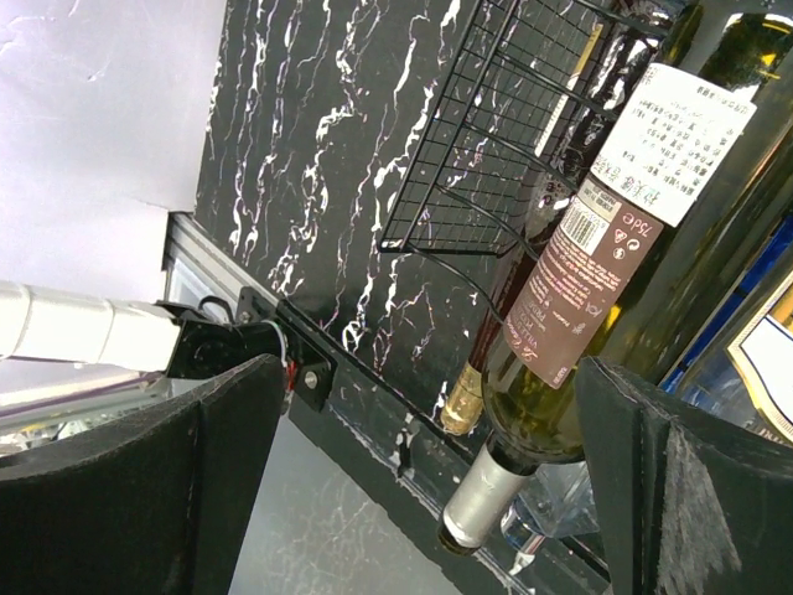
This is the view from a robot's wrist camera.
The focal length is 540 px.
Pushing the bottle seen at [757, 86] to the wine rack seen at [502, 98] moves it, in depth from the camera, farther
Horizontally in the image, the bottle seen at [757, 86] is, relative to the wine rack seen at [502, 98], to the right.
